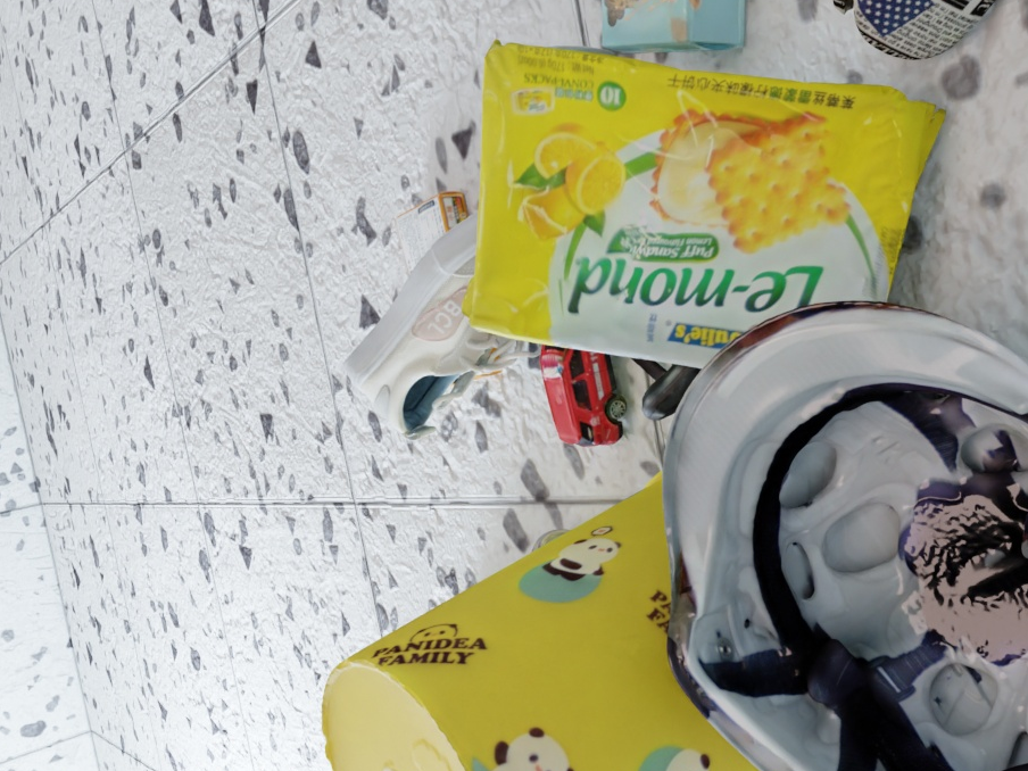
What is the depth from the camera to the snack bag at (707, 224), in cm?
55.7
